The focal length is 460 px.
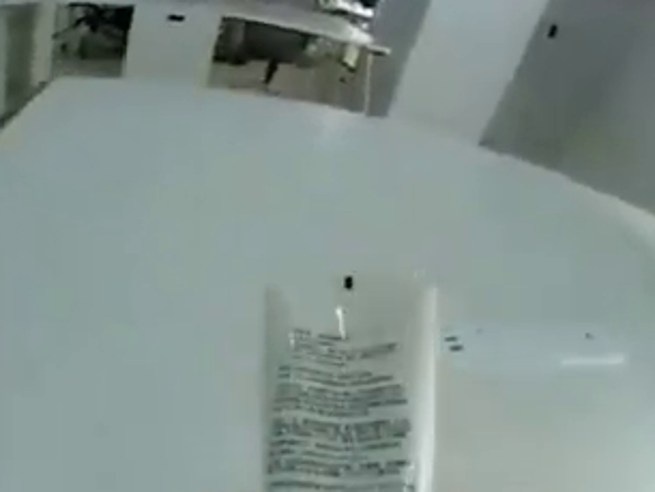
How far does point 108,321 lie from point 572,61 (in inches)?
125.12

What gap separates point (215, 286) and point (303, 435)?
0.26 metres

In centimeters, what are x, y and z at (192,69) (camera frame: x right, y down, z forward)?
(-61.6, -81.2, 190.7)

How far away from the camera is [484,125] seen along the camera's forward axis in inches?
103.48

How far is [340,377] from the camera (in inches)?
4.22

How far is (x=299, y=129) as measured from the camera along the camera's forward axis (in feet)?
2.28

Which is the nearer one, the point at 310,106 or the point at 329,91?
the point at 310,106

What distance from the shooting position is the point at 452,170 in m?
0.75

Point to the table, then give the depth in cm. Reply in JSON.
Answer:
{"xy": [74, 297], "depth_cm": 29.8}

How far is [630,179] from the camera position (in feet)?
7.19

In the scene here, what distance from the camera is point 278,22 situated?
1917mm

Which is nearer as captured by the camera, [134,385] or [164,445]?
[164,445]

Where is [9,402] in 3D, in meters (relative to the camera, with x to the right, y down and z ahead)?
(-0.194, 0.087, 0.213)

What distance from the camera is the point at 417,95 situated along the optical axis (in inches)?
95.80

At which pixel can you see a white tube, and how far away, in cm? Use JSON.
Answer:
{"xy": [346, 490], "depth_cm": 9.3}

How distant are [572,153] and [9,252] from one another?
9.728ft

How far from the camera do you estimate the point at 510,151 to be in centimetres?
308.2

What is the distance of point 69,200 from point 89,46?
4075 millimetres

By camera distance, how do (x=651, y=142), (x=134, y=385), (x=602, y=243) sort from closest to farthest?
(x=134, y=385) → (x=602, y=243) → (x=651, y=142)
